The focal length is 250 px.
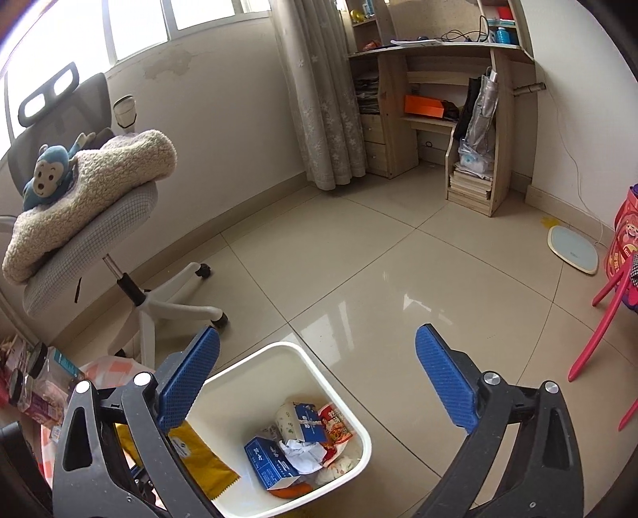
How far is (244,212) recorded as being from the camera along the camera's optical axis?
4.184 feet

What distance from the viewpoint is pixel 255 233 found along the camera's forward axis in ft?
3.725

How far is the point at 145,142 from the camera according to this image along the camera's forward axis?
0.377 meters

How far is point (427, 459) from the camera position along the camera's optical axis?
0.345 metres

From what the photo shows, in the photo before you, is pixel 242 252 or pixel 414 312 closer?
pixel 414 312

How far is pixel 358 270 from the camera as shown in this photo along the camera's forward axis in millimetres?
808

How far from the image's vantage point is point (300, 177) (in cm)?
136.5

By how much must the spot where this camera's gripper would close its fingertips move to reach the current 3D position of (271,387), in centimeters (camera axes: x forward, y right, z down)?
(24.1, -8.2, 17.8)

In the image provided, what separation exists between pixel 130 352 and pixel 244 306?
1.836ft

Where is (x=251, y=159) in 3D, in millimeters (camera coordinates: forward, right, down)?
(1179, -355, -529)

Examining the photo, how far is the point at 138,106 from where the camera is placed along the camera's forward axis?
0.713 meters

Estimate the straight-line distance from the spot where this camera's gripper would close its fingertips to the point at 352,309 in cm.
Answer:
58.5

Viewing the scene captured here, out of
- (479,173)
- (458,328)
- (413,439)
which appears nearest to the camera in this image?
(413,439)

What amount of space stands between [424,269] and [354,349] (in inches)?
13.87

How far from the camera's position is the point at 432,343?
3.60 inches

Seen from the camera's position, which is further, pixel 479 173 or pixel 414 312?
pixel 479 173

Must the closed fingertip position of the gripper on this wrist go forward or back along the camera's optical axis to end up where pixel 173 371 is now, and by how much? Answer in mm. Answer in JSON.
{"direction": "back", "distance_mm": 58}

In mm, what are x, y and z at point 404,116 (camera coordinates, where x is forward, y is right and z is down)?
(1095, 458, -768)

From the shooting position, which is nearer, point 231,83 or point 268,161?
point 231,83

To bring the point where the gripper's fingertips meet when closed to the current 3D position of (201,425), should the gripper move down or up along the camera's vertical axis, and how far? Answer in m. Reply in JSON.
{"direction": "down", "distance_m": 0.225}

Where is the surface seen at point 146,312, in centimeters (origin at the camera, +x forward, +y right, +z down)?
(65.8, -57.6, 17.5)

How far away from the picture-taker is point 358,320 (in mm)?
664

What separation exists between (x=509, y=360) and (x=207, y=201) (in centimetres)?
137.9

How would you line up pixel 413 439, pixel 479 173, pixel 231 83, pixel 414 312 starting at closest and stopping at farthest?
pixel 413 439 < pixel 414 312 < pixel 479 173 < pixel 231 83

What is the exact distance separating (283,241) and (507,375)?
936mm

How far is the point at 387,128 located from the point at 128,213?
1.176 metres

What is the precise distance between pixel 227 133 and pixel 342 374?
45.27 inches
